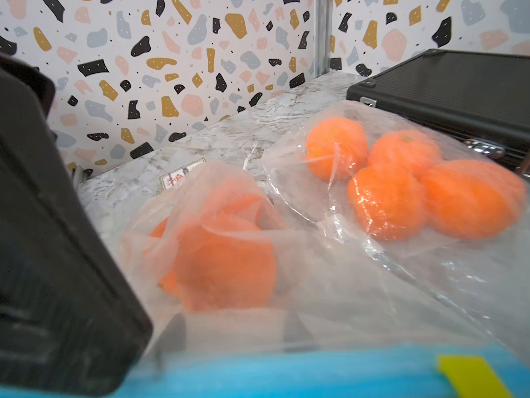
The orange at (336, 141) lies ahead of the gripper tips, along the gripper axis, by 18.3 cm.
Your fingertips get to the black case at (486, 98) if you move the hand 29.9 cm right, 6.8 cm up and 22.9 cm forward.
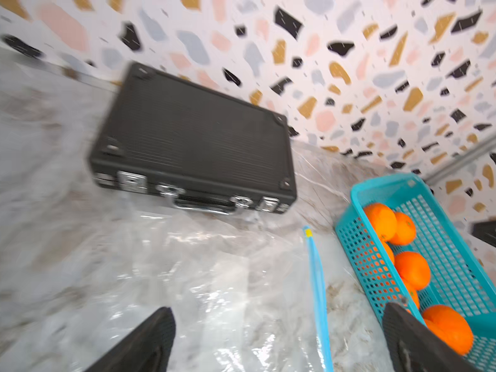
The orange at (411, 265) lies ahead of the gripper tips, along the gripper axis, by 24.8 cm.
